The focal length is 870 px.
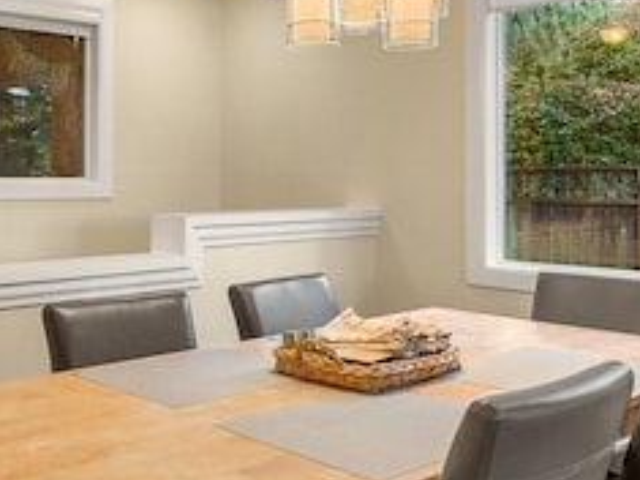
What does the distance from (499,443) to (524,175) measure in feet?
8.81

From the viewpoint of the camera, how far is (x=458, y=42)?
385 centimetres

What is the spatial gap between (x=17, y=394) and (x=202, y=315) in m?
1.62

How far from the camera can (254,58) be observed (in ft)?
15.3

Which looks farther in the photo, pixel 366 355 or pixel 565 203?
pixel 565 203

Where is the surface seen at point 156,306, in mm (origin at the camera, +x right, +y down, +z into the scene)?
(-454, 184, 2367)

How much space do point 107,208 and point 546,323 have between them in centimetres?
229

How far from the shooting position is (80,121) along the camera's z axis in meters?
4.27

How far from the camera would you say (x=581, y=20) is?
3733mm

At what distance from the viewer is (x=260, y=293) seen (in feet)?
8.75

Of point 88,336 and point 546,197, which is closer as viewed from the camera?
point 88,336

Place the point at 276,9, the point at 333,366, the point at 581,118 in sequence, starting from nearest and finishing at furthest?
the point at 333,366 → the point at 581,118 → the point at 276,9

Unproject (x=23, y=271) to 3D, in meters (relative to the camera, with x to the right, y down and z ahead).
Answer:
(-0.95, 0.10, 2.67)

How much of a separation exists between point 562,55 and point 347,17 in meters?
2.06

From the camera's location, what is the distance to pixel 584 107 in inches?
148

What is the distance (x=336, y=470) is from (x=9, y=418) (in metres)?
0.63

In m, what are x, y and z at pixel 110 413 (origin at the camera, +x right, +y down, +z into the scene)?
(-0.42, 0.34, 1.69)

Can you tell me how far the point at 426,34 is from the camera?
84.5 inches

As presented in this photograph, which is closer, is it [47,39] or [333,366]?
[333,366]

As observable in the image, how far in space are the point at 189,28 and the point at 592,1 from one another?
6.57 ft

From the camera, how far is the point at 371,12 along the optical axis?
1937mm

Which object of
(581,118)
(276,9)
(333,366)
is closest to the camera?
(333,366)

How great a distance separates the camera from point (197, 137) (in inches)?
187
